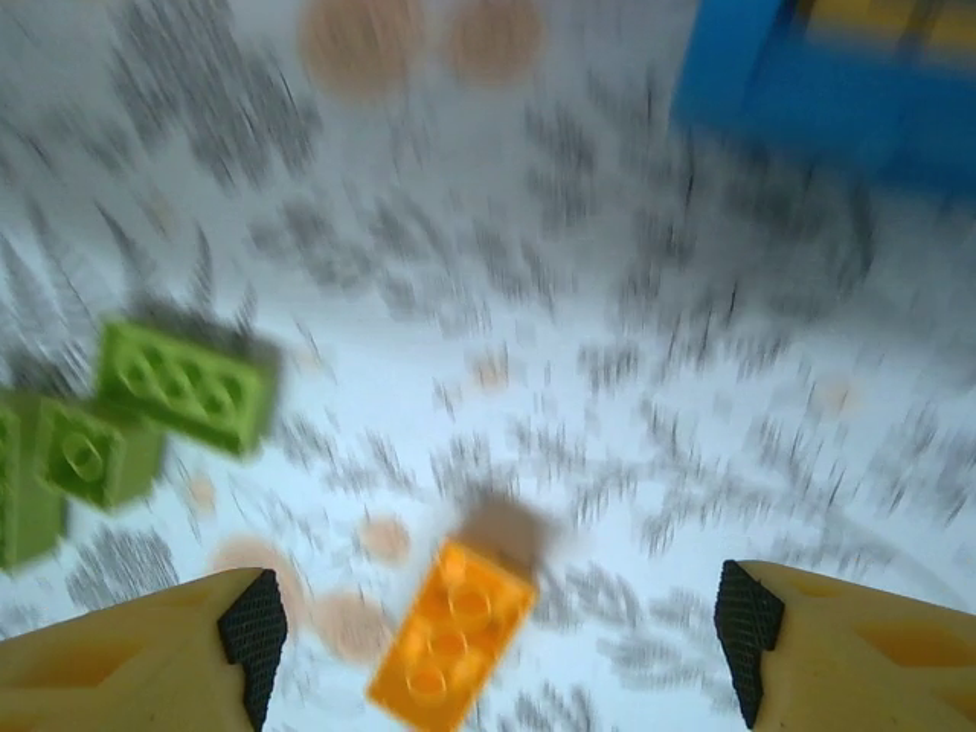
in the image, relative to the green lego at pixel (32, 510), is the green brick at pixel (208, 395) left or right? right
Which way, up or down in the image, would the green lego at pixel (32, 510) have to slide to end up at the green brick at pixel (208, 395)? up
Would the gripper's fingertips be past the green brick at pixel (208, 395) after a 200 mm push forward? yes
